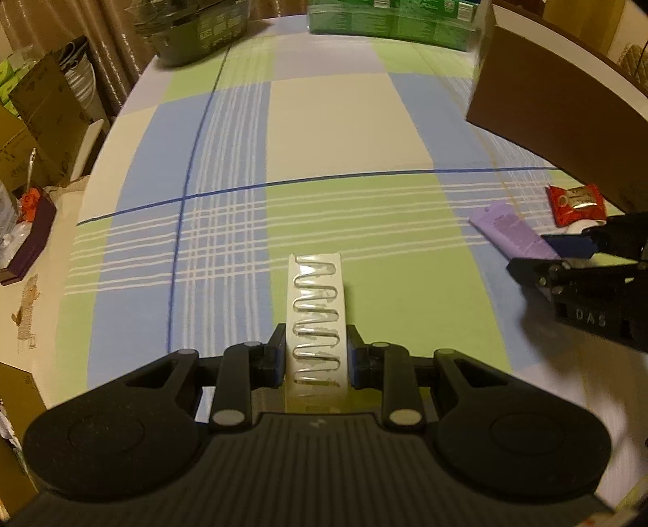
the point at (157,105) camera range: 306mm
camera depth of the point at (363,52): 349mm
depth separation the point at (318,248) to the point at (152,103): 102mm
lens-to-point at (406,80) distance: 311mm
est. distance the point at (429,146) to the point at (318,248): 150mm
